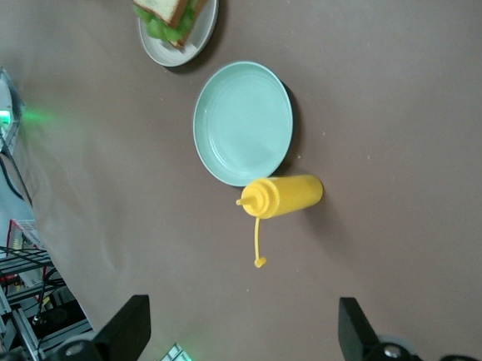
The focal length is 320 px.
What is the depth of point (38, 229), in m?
0.976
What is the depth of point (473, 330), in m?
0.390
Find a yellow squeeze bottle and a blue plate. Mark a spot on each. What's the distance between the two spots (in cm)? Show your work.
Yellow squeeze bottle: pixel (267, 198), depth ≈ 35.1 cm
Blue plate: pixel (243, 112), depth ≈ 53.6 cm
Gap in the image plane ≈ 14.2 cm
Depth gap = 53.6 - 35.1 = 18.5 cm
Total distance = √(gap in the image plane² + depth gap²) = √(14.2² + 18.5²) = 23.3 cm
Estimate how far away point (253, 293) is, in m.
0.563
